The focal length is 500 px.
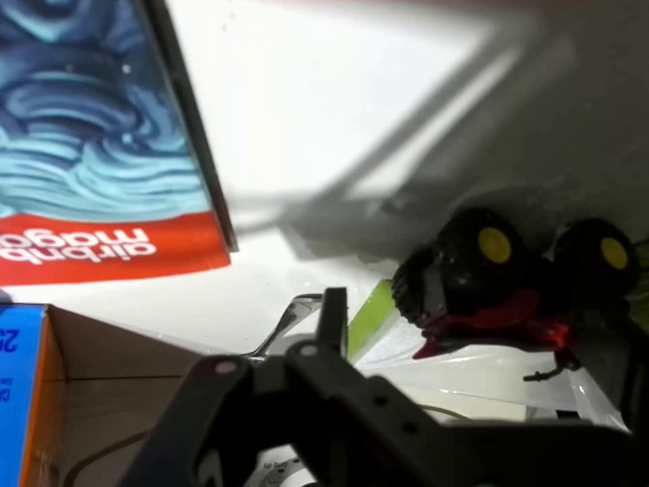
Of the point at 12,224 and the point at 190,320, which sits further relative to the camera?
the point at 190,320

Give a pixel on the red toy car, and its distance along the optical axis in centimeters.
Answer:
[516, 298], 16.3 centimeters

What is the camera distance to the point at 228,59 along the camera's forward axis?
0.101 m

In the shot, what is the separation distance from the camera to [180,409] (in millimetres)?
99

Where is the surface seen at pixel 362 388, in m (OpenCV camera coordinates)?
(0.007, 0.028, 0.095)

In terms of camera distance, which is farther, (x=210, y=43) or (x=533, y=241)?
(x=533, y=241)

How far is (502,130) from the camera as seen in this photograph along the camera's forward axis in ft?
0.412

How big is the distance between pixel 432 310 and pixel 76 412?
0.971ft

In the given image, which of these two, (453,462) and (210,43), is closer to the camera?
(453,462)

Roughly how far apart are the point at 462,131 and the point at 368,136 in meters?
0.024

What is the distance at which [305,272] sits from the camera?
0.213m

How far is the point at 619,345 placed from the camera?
12.6 centimetres

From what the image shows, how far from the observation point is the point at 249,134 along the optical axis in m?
0.124

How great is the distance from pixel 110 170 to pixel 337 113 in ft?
0.175

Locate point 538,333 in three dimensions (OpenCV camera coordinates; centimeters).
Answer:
(7.6, 3.2, 16.9)

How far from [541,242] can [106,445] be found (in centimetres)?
32.7

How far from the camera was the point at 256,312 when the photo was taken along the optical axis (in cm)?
26.1

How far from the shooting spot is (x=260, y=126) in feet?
0.397
